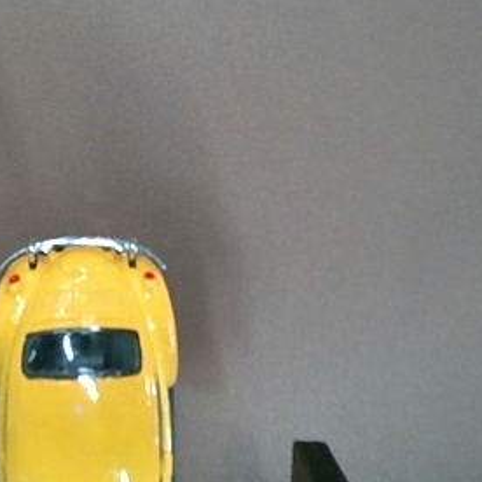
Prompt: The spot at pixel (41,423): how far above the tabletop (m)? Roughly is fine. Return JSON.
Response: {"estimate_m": 0.04}

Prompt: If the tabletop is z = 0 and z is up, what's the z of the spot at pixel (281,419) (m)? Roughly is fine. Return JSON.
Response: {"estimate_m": 0.00}

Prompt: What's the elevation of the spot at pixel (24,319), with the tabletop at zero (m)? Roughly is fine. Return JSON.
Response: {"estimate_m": 0.03}

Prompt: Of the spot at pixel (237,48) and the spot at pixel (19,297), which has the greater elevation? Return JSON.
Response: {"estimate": "spot at pixel (19,297)"}

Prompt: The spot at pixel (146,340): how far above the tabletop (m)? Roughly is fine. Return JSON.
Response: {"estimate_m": 0.03}

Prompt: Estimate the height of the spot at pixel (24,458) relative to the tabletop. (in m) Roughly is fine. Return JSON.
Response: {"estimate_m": 0.04}

